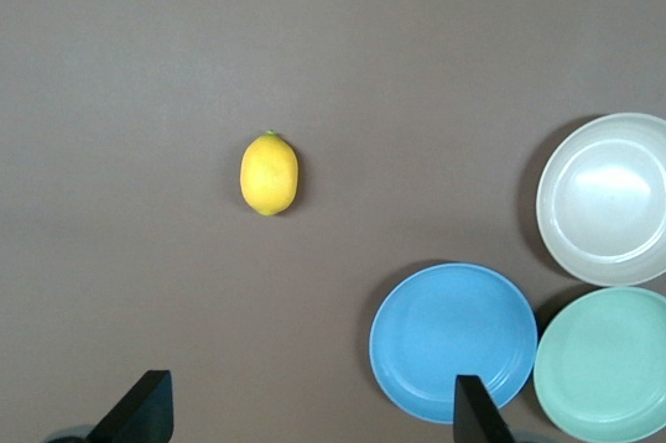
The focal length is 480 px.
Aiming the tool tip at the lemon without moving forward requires 3 inches to the left and 3 inches up.
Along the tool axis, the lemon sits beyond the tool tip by 14 inches.
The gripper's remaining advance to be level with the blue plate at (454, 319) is 16 inches.
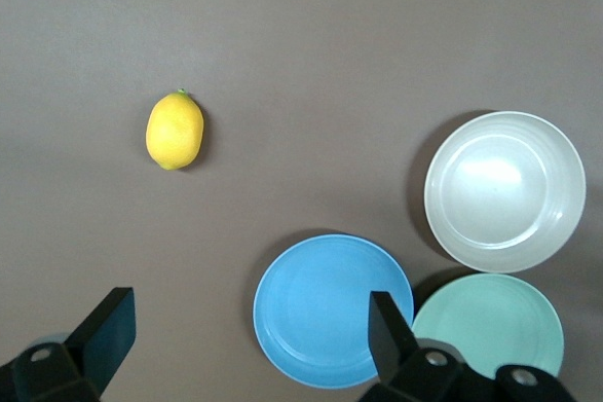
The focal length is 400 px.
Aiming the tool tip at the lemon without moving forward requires 4 inches to the left and 3 inches up.
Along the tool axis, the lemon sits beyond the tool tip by 11 inches.
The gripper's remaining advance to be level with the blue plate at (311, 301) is 13 inches.
